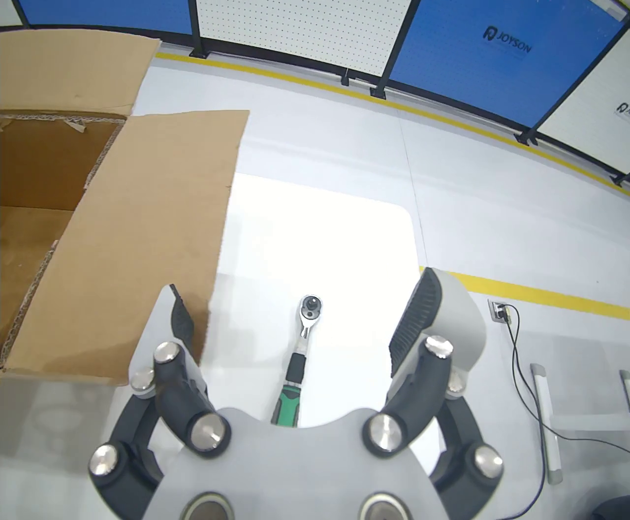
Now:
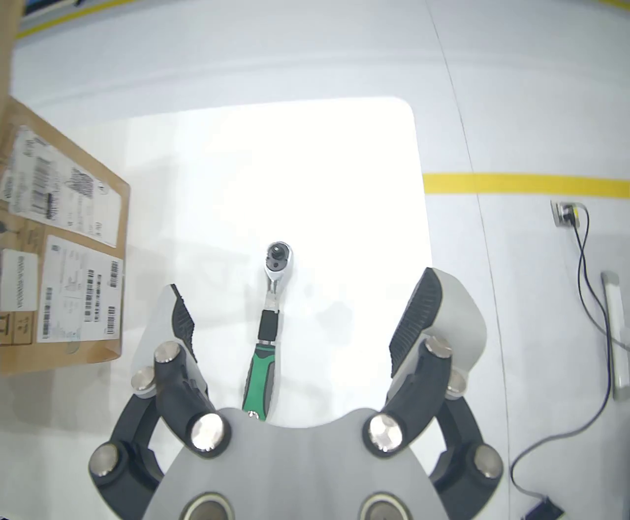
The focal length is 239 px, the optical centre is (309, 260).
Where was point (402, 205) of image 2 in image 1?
[405, 282]
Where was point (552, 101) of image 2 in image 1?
[489, 221]
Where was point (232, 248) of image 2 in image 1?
[266, 293]
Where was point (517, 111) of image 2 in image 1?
[462, 224]
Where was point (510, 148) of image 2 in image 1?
[456, 251]
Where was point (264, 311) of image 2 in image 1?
[294, 354]
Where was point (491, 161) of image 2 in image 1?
[443, 259]
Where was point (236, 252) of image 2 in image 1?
[269, 297]
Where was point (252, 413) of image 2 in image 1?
hidden
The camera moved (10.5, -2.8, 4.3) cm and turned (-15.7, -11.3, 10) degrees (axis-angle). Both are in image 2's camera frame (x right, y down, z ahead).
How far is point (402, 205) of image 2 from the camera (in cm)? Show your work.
In image 1: (405, 282)
Lens distortion: small
Without the rotation = (405, 282) rotated by (15.7, 11.3, -10) degrees = (465, 191)
Parallax in x = 465 - 402 = 63 px
Pixels from centre = 465 - 309 = 156 px
Depth = (focal length * move right - pixels from centre * move ahead) / parallax = (239 * 10.5 - 156 * 4.3) / 63 = (2509.5 - 670.8) / 63 = 1838.7 / 63 = 29.2 cm
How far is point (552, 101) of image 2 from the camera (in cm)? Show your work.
In image 1: (489, 221)
Lens distortion: too large to triangulate
Estimated depth ≈ 105.9 cm
